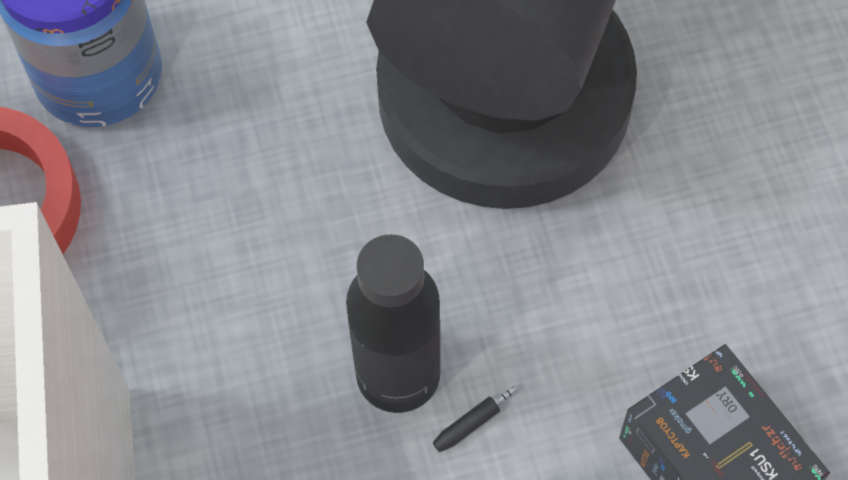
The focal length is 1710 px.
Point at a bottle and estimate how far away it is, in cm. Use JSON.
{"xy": [394, 325], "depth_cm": 77.6}
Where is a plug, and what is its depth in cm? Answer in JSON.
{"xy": [470, 421], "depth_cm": 86.1}
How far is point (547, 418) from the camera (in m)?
0.871
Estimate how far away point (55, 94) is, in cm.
91.0
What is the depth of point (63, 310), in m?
0.712
